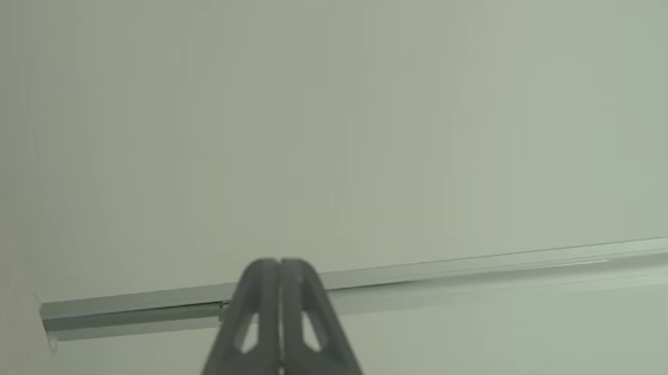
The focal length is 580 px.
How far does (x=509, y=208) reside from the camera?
784 mm

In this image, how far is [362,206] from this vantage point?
750 millimetres

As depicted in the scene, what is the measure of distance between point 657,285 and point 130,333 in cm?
75.4

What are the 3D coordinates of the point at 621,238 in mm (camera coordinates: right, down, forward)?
(400, 72, 830)

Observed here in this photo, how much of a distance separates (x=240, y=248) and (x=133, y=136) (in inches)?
7.65

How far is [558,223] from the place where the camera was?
0.807 m

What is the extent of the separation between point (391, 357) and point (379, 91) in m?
0.385

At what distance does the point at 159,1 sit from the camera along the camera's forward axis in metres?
0.612

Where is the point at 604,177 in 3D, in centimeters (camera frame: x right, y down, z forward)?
(35.6, -1.3, 78.9)

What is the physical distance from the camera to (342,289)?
77.3 cm

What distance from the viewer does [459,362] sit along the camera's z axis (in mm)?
851

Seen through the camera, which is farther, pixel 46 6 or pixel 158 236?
pixel 158 236

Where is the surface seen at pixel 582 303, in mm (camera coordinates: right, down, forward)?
(357, 167, 845)

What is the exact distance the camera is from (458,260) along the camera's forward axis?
802 millimetres

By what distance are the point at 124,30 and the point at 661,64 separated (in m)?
0.634

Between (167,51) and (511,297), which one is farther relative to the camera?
(511,297)

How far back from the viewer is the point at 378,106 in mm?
701

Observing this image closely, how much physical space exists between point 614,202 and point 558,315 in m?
0.178

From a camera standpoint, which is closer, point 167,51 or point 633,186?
point 167,51

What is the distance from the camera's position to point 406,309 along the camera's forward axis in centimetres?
80.2

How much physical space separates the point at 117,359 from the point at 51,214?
0.780ft
